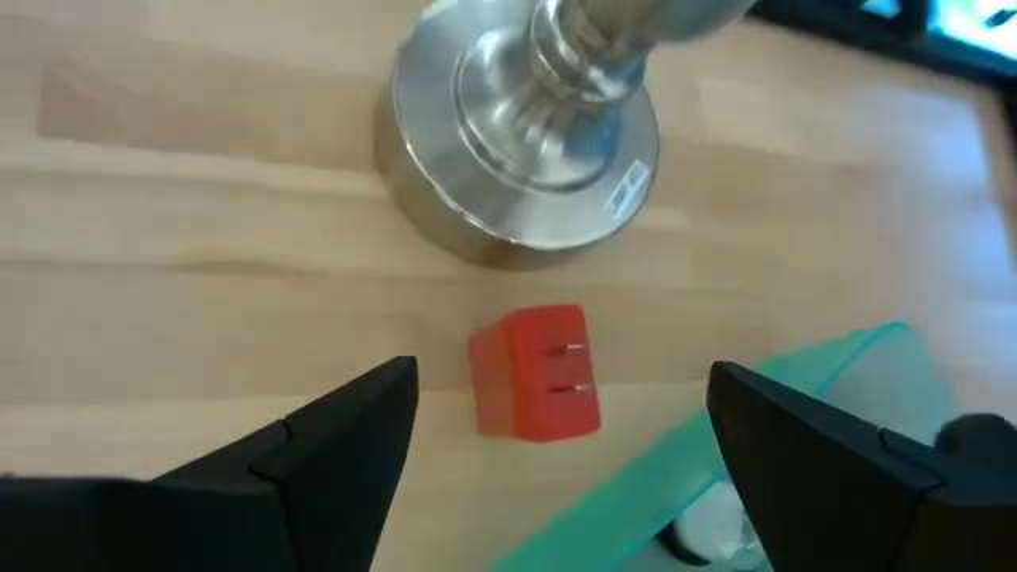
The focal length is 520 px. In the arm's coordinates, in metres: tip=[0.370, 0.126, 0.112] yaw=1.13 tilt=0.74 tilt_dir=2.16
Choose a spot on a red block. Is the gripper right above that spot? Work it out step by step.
Red block: pixel (531, 364)
Spot straight below the gripper: (419, 405)
Error right in the picture ≈ 0.023 m
Error up in the picture ≈ 0.012 m
Picture right, in the arm's axes = (cos(yaw), sin(yaw)) = (cos(1.13), sin(1.13)) = (0.427, 0.904)
Picture up, in the arm's axes = (-sin(yaw), cos(yaw)) = (-0.904, 0.427)
Move = error right · picture right + error up · picture up = 0.023 · (0.427, 0.904) + 0.012 · (-0.904, 0.427) = (-0.001, 0.026) m
Goal = tip + move = (0.370, 0.126) + (-0.001, 0.026) = (0.369, 0.152) m
Distance to move = √((-0.001)² + 0.026²) = 0.026 m
Lined up (within 0.02 m)? 0.026 ≥ 0.02, so no
